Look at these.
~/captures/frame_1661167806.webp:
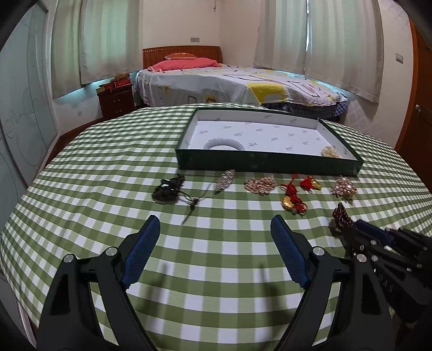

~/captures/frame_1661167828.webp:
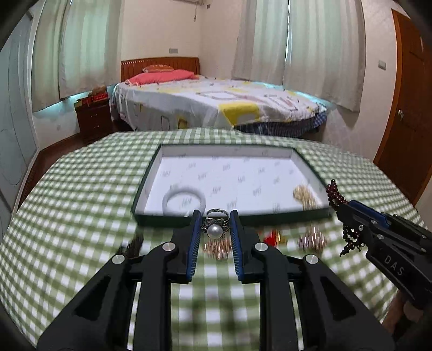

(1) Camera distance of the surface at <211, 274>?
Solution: 6.6 inches
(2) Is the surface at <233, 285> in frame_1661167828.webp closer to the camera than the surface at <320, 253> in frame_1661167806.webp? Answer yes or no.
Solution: no
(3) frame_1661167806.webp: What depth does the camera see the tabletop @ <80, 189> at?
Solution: 7.9 inches
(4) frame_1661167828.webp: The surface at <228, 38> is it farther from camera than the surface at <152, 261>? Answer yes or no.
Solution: yes
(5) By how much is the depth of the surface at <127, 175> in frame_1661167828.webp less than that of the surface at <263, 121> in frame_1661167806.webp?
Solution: 3.0 inches
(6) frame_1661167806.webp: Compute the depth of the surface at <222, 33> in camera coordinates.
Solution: 82.0 inches
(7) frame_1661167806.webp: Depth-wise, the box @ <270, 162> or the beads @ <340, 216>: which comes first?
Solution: the beads
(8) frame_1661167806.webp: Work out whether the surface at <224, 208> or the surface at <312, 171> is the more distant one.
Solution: the surface at <312, 171>
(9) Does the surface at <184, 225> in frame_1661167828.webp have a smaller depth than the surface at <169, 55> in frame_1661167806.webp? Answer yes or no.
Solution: yes
